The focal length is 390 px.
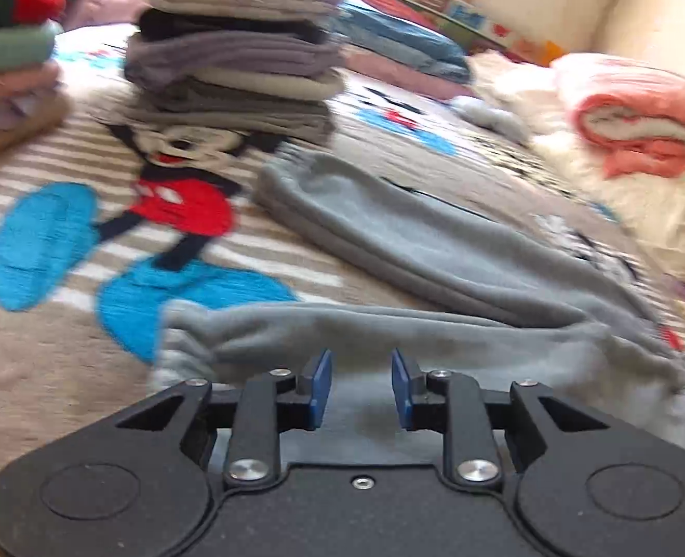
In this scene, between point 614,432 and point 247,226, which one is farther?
point 247,226

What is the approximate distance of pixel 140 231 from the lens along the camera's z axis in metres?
0.221

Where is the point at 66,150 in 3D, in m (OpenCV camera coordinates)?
(-0.245, -0.109, 0.263)

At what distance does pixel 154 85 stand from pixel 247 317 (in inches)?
12.16

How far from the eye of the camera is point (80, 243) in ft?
0.639

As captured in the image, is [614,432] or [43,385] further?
[43,385]

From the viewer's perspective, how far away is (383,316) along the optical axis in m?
0.200

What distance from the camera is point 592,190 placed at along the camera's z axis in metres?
0.794

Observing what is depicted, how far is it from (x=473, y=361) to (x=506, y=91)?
4.088 ft

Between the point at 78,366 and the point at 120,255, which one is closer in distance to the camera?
the point at 78,366

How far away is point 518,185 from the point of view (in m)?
0.605

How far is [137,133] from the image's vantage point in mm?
325

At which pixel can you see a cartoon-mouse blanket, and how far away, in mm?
(77, 244), 193 mm

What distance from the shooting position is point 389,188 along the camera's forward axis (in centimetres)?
34.8

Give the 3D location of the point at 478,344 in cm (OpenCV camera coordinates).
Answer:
(7.9, 3.9, 21.3)

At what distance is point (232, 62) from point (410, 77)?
0.887m

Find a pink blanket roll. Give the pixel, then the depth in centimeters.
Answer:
[658, 124], 67.5 centimeters

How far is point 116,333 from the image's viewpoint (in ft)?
0.531

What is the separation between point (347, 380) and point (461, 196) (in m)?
0.340
